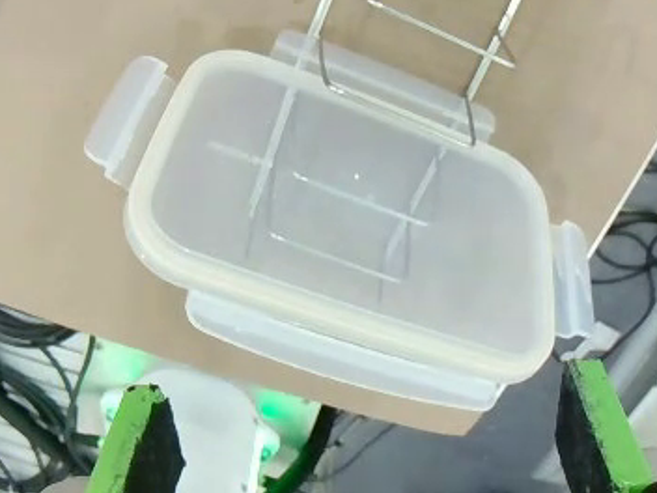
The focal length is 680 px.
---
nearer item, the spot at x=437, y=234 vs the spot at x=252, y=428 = spot at x=437, y=234
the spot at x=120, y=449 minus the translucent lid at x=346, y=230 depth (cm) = -15.7
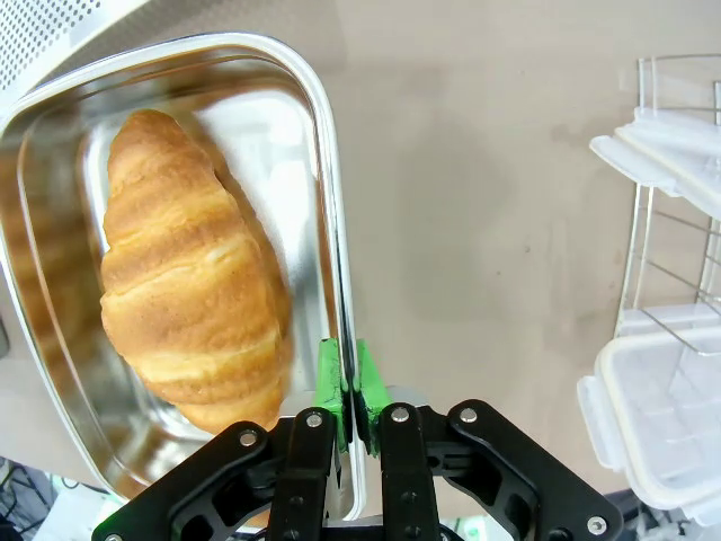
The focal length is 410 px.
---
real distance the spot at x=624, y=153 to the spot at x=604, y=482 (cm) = 37.3
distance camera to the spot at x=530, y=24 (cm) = 22.1
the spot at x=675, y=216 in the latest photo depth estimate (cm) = 25.7
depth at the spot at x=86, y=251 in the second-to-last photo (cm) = 42.2
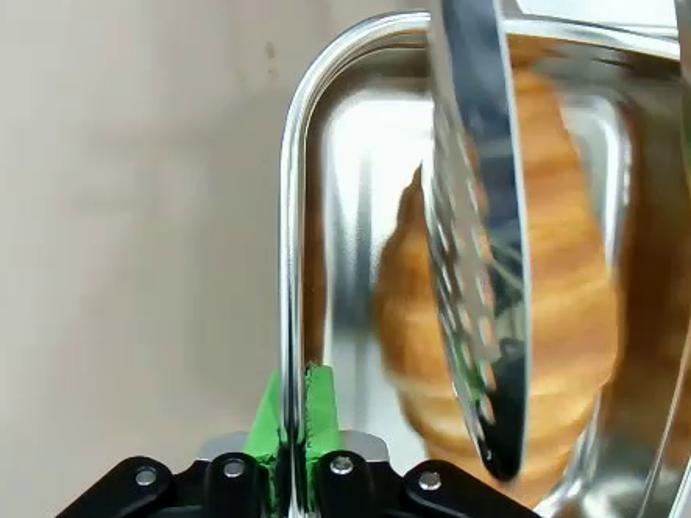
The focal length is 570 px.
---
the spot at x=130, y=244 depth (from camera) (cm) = 31.2
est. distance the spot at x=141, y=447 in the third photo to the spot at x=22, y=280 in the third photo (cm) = 12.8
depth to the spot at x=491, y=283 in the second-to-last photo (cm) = 28.8
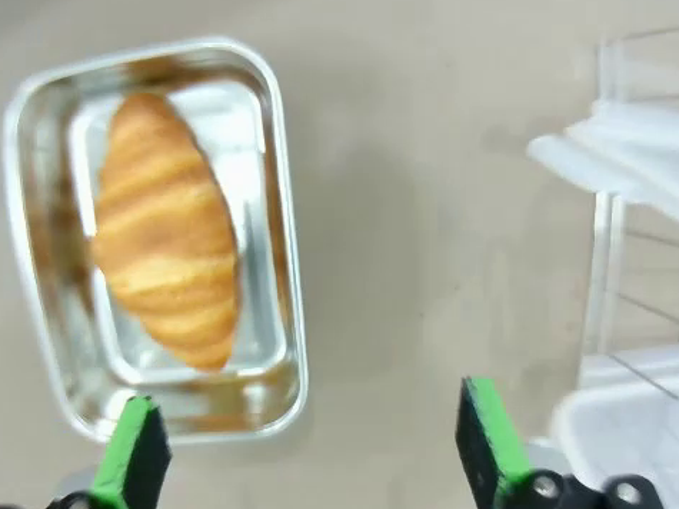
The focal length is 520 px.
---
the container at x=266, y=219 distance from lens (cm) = 27.7
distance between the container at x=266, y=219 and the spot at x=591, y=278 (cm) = 19.9
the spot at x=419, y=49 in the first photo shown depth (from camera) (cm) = 34.8
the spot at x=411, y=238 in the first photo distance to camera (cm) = 28.3
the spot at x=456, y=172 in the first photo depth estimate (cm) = 31.6
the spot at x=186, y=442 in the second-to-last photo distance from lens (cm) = 33.1
